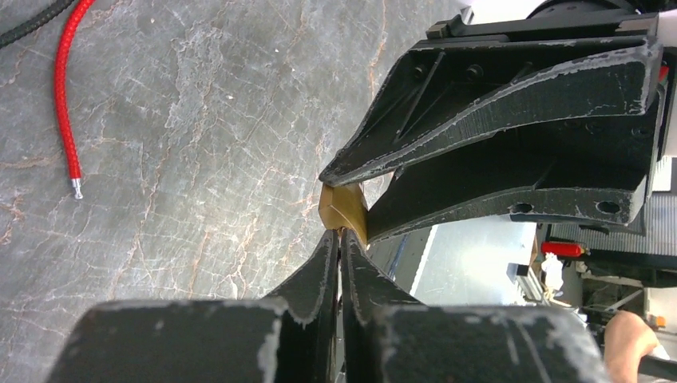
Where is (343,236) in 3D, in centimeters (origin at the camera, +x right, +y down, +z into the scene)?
(0.0, 1.7, 13.2)

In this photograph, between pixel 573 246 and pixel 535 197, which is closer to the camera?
pixel 535 197

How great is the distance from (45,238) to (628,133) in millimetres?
300

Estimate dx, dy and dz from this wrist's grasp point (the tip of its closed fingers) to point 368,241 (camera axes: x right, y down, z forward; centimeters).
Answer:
(1.4, 0.6, 2.7)

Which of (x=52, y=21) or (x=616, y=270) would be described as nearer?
(x=52, y=21)

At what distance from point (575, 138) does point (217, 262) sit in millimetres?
257

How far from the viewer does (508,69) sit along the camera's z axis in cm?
13.8

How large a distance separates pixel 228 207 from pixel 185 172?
45 mm

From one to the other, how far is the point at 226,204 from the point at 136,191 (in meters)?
0.069

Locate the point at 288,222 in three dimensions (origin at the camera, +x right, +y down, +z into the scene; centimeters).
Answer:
(-5.4, 2.9, 33.6)

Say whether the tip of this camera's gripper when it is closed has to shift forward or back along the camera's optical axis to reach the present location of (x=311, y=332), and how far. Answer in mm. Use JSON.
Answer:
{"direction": "back", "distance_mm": 105}

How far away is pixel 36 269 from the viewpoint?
0.662 ft

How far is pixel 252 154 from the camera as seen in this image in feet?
1.011

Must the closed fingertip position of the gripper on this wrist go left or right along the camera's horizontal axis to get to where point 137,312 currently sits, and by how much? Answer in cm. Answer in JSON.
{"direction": "left", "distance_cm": 1.8}

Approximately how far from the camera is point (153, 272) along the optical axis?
9.75 inches

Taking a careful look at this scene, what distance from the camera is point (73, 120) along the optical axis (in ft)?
0.706

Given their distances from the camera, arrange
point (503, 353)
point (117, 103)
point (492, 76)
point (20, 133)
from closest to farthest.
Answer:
point (503, 353), point (492, 76), point (20, 133), point (117, 103)

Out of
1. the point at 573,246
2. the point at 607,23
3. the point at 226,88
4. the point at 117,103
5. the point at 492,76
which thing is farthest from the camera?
the point at 573,246

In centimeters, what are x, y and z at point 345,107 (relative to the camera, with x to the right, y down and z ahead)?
(0.1, -9.8, 39.7)

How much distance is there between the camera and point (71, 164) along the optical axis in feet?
0.688

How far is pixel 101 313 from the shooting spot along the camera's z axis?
3.4 centimetres

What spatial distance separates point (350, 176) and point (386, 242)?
310 millimetres

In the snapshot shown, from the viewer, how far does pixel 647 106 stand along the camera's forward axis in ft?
0.356

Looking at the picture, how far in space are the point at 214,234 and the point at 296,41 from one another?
0.206m

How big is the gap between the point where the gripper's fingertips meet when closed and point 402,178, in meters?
0.059

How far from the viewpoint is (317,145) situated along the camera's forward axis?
0.364 m
